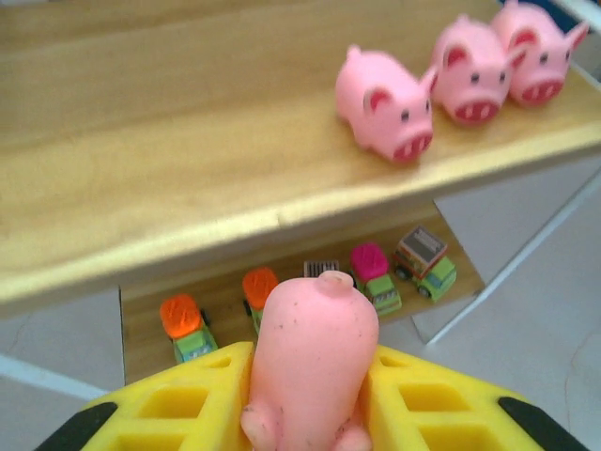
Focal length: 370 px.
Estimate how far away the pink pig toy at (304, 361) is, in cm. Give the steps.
Real span ≈ 2.5 cm
Edges: (253, 358), (369, 365)
Span in the image = √((369 - 253)² + (365 - 358)²) = 116 px
Distance = focal length × real span / span in the image = 370 × 2.5 / 116 = 8.0 cm
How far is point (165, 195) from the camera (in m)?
0.138
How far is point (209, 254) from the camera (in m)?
0.131
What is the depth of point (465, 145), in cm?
15.3
